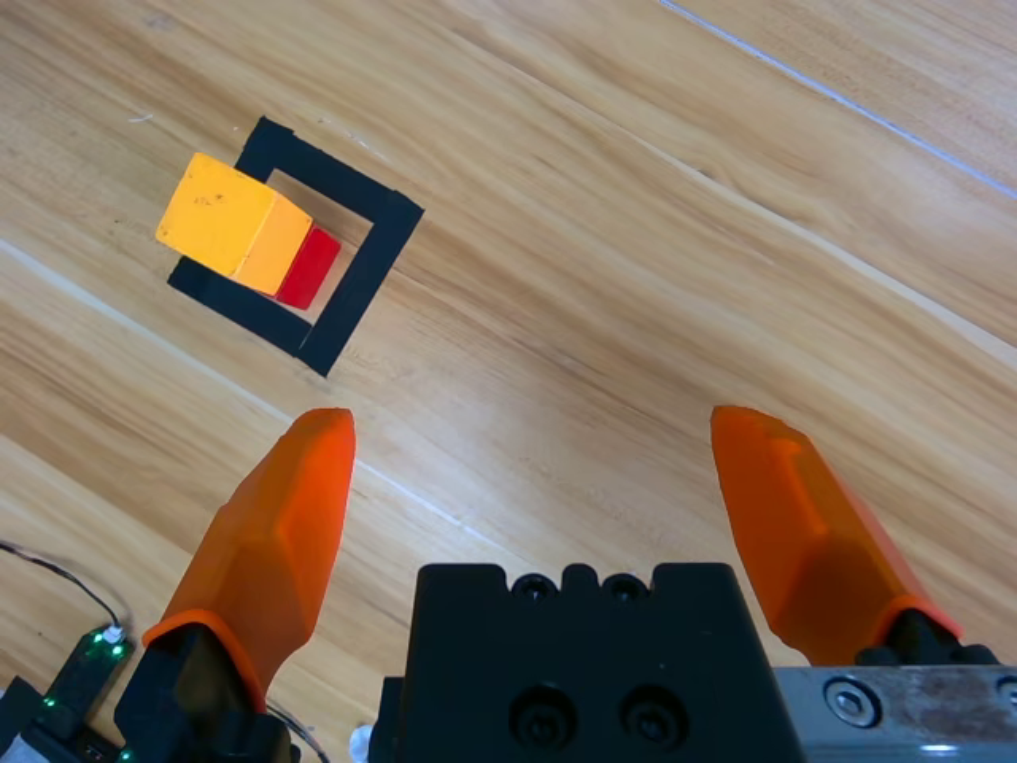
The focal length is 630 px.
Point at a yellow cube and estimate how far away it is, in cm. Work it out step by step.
Position in the image: (228, 221)
Edge pixels: (211, 269), (257, 181)
Span in the image = √((257 − 211)² + (269 − 181)²) = 99 px
True span ≈ 3.9 cm
Depth = focal length × true span / span in the image = 630 × 3.9 / 99 = 24.8 cm
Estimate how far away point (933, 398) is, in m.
0.311
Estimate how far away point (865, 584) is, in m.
0.095
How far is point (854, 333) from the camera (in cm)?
31.3
